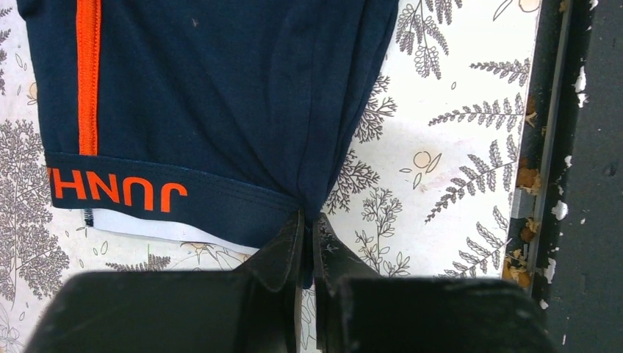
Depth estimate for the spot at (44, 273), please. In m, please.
around 0.213 meters
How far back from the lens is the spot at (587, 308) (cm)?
around 13.0 centimeters
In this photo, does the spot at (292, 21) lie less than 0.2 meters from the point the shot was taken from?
yes
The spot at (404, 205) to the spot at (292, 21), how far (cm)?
around 9.5 centimeters
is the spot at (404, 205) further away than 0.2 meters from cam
no
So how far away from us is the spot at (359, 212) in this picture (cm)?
around 15.0 centimeters
